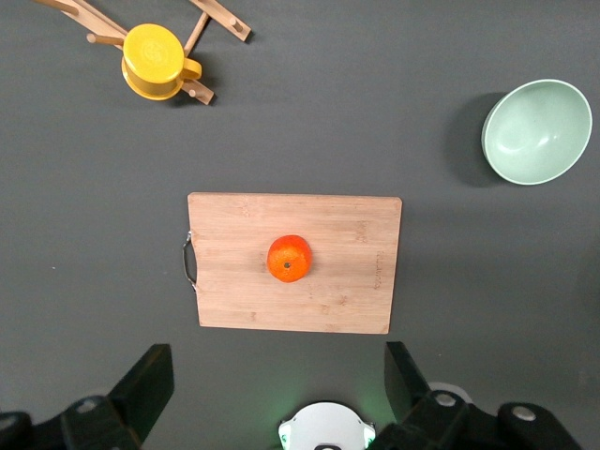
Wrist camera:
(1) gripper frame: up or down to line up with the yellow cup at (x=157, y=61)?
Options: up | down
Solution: up
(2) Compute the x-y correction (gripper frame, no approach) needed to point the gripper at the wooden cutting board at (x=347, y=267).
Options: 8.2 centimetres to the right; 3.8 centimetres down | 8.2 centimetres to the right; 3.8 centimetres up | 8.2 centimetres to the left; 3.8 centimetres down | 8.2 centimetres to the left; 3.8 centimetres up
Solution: 8.2 centimetres to the right; 3.8 centimetres down
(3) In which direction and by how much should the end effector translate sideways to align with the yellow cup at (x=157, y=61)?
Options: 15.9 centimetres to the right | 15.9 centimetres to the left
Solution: 15.9 centimetres to the left
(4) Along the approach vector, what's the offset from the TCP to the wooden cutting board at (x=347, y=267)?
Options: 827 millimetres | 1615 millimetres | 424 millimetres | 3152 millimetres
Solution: 424 millimetres
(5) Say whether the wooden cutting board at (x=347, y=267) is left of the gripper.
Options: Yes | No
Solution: No
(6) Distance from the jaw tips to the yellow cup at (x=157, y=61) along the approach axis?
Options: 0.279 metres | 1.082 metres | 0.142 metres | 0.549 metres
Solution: 0.279 metres
